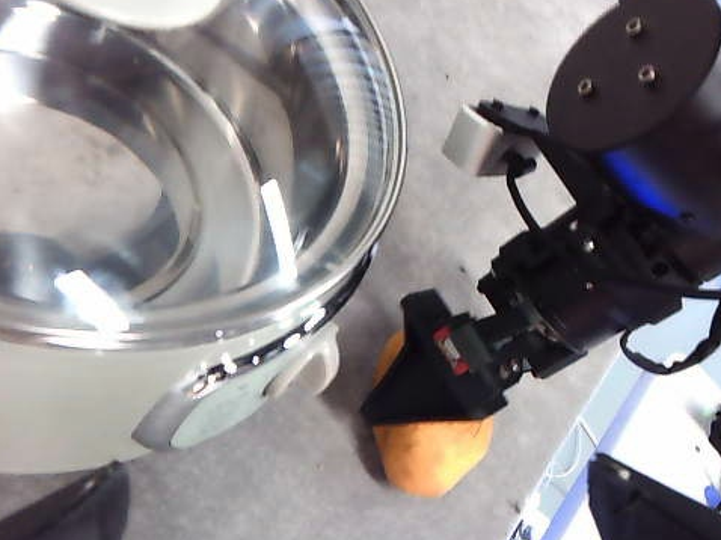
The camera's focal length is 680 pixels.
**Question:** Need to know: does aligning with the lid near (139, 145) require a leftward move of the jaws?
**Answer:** Yes.

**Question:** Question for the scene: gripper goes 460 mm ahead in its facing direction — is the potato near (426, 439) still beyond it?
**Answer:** No.

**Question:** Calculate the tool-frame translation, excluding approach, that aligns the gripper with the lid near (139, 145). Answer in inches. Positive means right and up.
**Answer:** [-4.3, 1.7]

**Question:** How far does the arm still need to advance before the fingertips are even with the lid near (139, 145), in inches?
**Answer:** 9.5

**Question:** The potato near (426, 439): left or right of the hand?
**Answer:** right

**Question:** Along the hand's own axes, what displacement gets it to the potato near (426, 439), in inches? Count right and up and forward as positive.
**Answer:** [1.3, -3.8, 7.6]

